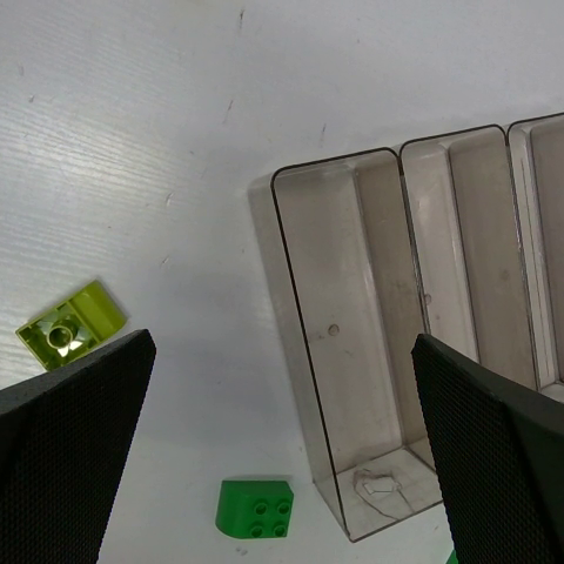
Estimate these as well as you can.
<question>Pick the yellow-green brick at x=72, y=329 as your reference: is the green brick at x=255, y=509 to the left or to the right in the frame?</question>
<answer>right</answer>
<question>Which way in the image, up or down, should the robot move the green brick at x=255, y=509 to put it at the yellow-green brick at x=72, y=329?</question>
<answer>up</answer>
